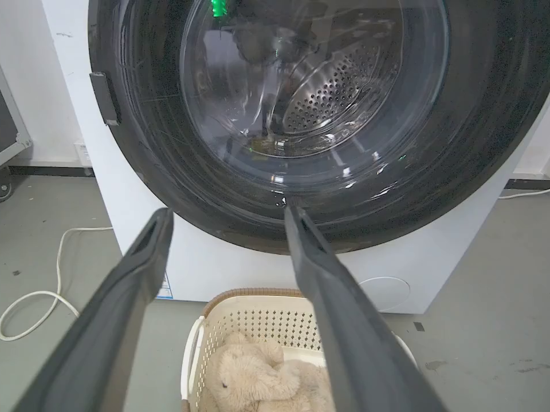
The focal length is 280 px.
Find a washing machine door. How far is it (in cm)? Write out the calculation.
Position in the image: (474, 143)
Opposite edges: (110, 127), (530, 127)
Span in the image = 530 - 110 = 420 px
Real span ≈ 47.9 cm
Depth = focal length × real span / span in the image = 280 × 47.9 / 420 = 31.9 cm
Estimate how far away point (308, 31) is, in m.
0.33
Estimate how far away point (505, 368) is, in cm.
49.8
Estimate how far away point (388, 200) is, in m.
0.37
